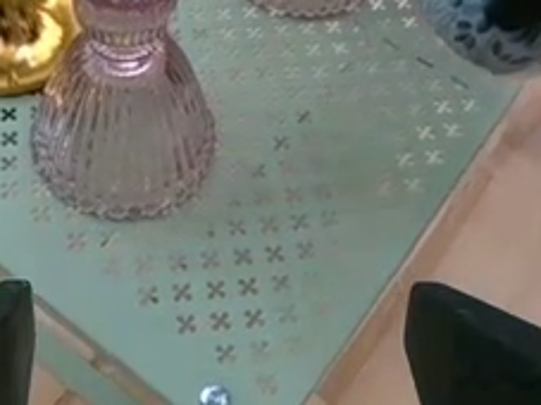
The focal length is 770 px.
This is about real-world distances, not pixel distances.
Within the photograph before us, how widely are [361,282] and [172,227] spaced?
0.221 ft

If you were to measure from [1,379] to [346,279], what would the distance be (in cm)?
19.5

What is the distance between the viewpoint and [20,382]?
0.095m

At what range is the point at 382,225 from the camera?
0.286 meters

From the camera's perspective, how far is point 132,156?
0.256 m

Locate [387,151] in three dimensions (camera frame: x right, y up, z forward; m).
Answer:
(0.043, 0.020, 0.303)

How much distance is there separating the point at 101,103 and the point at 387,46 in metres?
0.138

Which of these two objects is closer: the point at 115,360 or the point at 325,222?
the point at 115,360

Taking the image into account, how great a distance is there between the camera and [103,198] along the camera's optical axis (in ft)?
0.867

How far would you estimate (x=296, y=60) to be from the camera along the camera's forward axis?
0.319 m

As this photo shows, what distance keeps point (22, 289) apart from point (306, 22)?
251 millimetres

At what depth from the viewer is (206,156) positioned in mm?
281

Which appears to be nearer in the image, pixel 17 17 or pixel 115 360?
pixel 115 360

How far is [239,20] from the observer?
32.6cm

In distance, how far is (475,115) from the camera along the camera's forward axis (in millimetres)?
318

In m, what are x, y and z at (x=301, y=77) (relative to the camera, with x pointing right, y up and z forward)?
(0.011, 0.050, 0.315)

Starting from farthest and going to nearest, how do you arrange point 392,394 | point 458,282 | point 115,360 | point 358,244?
point 458,282
point 392,394
point 358,244
point 115,360
